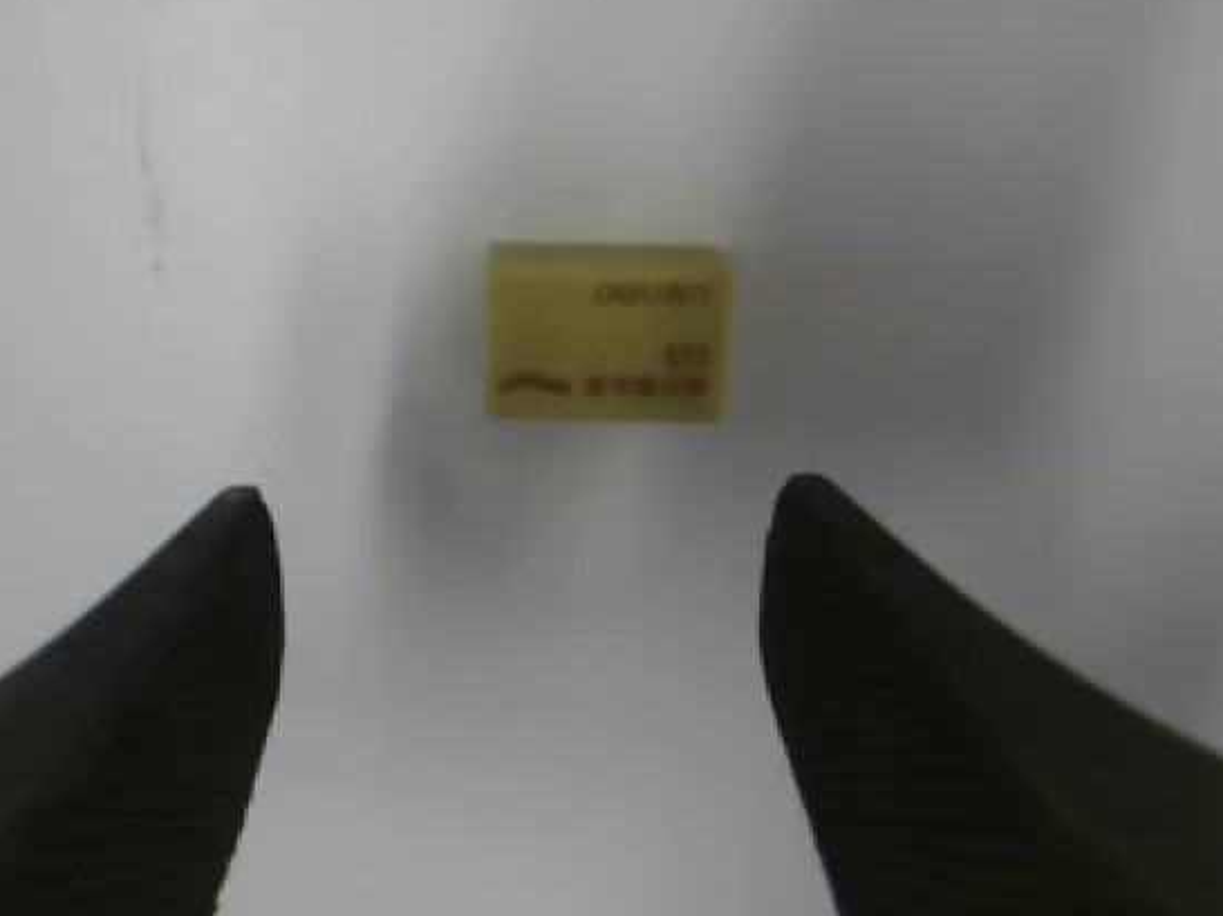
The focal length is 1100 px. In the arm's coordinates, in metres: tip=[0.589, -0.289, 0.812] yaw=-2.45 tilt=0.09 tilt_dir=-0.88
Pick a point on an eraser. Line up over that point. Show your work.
Eraser: pixel (608, 332)
Going straight down, the gripper lands at: (524, 443)
Error right in the image ≈ 0.010 m
Error up in the image ≈ 0.020 m
Image right, in the arm's axes = (cos(yaw), sin(yaw)) = (cos(-2.45), sin(-2.45)) = (-0.770, -0.638)
Image up, in the arm's axes = (-sin(yaw), cos(yaw)) = (0.638, -0.770)
Move = error right · image right + error up · image up = 0.010 · (-0.770, -0.638) + 0.020 · (0.638, -0.770) = (0.005, -0.022) m
Target = tip + move = (0.589, -0.289) + (0.005, -0.022) = (0.594, -0.311) m
Distance to move = √(0.005² + (-0.022)²) = 0.023 m
Already lined up (within 0.02 m)? 0.023 ≥ 0.02, so no
